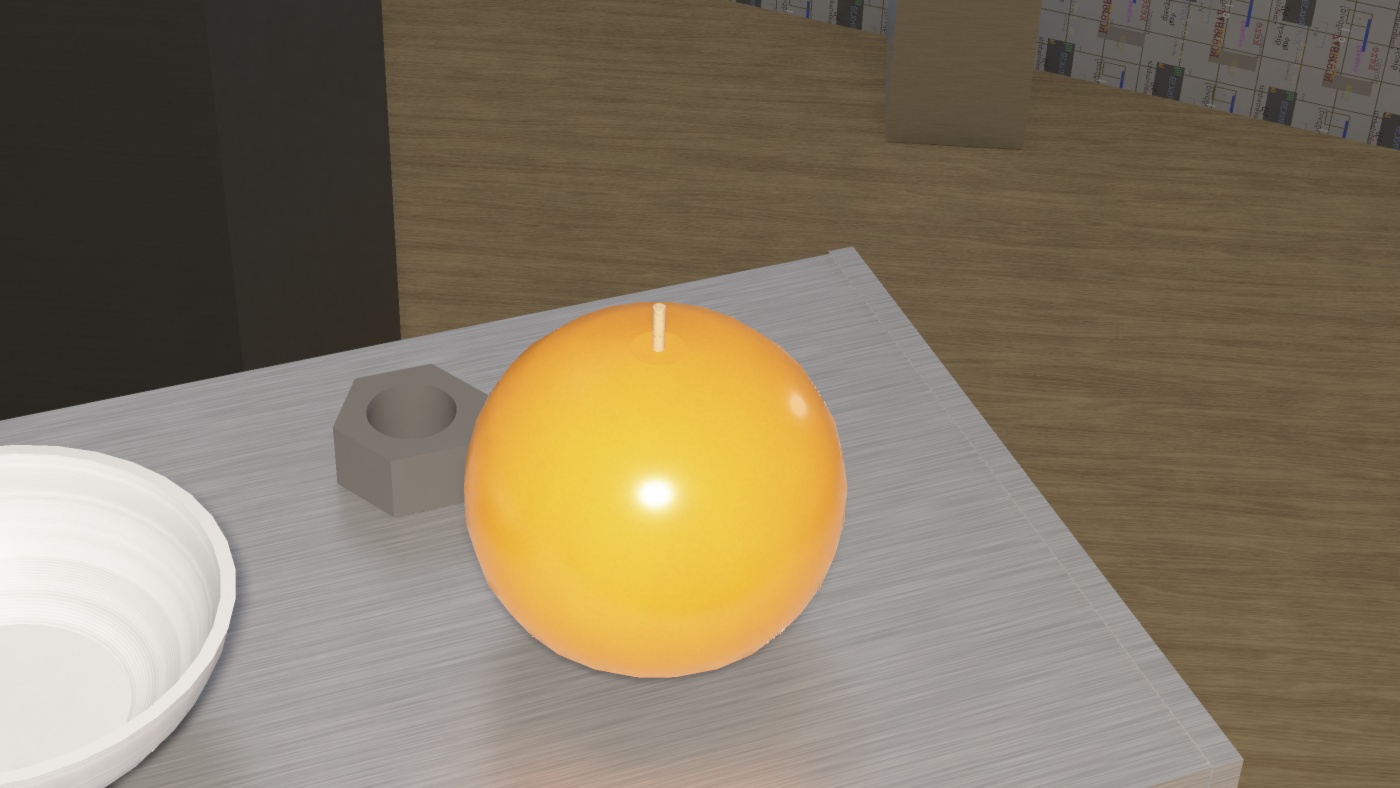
If you measured straight from the surface at (88, 677) to the nut @ (406, 439) with a ruler, what would you get in mm? Answer in JSON.
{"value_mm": 90}
In this picture, how far from the camera is the nut @ (406, 439) in mm? Answer in JSON.
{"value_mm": 553}
What distance is the surface at (88, 677) from the camera at in mm? Answer in JSON.
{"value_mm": 509}
Depth-wise, which is further back, the surface at (707, 27) or the surface at (298, 642)? Answer in JSON.
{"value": "surface at (707, 27)"}
